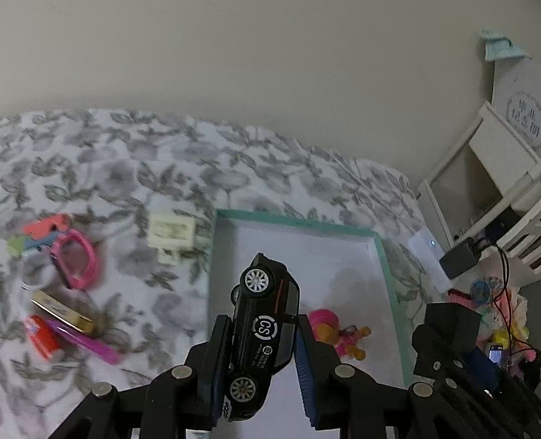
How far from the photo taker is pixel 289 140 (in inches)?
19.45

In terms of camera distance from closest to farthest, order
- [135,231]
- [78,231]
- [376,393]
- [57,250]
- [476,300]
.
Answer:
[376,393] → [57,250] → [78,231] → [135,231] → [476,300]

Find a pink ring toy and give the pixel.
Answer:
(73,258)

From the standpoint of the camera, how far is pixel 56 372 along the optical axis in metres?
0.16

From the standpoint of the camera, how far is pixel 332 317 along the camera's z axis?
0.25 metres

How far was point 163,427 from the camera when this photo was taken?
4.5cm

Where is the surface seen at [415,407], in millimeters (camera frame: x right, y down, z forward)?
(41, 50, 51)

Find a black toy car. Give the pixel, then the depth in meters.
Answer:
[262, 333], 0.095 meters

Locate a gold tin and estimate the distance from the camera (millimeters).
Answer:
(63, 310), 187 millimeters

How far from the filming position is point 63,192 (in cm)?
28.7

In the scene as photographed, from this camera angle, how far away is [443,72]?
38.2cm

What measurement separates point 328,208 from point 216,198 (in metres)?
0.17

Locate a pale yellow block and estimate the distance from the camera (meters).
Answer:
(170, 231), 0.274 meters

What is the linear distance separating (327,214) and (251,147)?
0.565 feet

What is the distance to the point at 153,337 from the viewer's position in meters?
0.22

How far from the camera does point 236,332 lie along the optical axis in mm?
95

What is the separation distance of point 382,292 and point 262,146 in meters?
0.31

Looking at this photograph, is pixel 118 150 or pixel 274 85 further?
pixel 274 85

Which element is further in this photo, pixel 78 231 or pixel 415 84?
pixel 415 84

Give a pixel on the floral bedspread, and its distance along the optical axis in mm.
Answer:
(110, 166), 335 mm

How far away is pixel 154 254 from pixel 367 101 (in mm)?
461

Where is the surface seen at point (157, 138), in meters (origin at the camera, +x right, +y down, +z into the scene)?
(-0.186, -0.140, 0.398)
